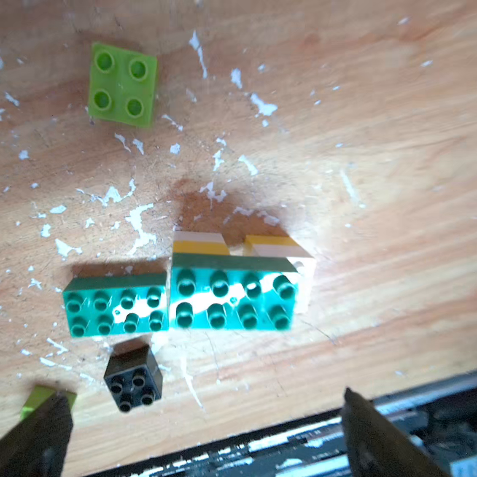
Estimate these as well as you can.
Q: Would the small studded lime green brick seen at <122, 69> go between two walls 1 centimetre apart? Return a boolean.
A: false
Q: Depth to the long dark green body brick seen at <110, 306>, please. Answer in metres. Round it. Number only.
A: 0.18
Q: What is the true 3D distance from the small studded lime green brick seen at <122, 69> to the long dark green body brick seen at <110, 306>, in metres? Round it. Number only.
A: 0.13
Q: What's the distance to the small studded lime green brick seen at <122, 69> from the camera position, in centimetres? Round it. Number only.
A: 14
